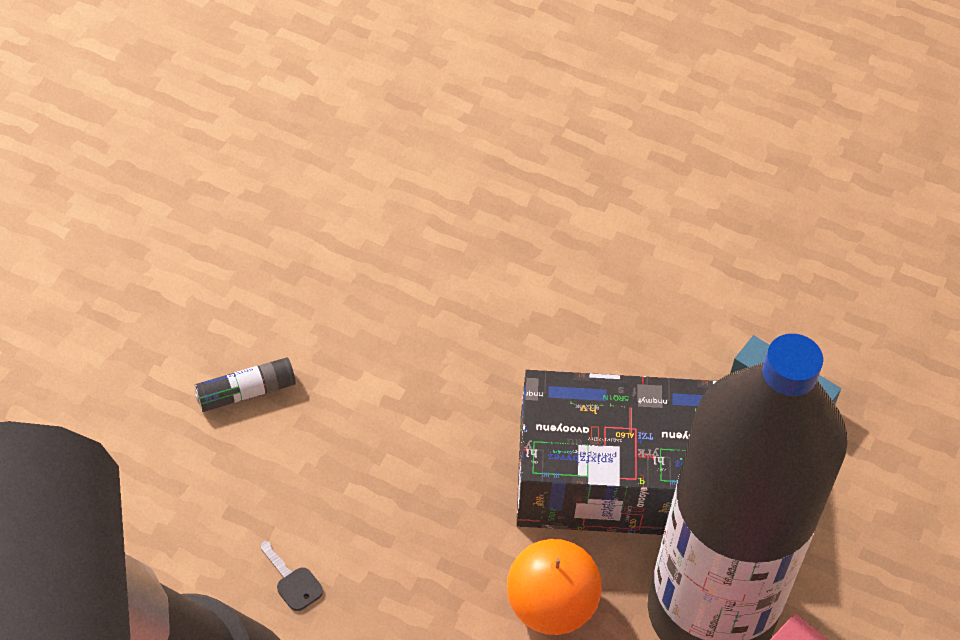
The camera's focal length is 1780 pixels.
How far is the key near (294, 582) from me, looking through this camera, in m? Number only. 1.21
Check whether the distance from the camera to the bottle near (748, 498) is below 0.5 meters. No.
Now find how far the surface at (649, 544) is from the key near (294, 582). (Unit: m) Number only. 0.25
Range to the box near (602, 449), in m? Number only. 1.20
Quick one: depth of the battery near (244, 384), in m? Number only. 1.28
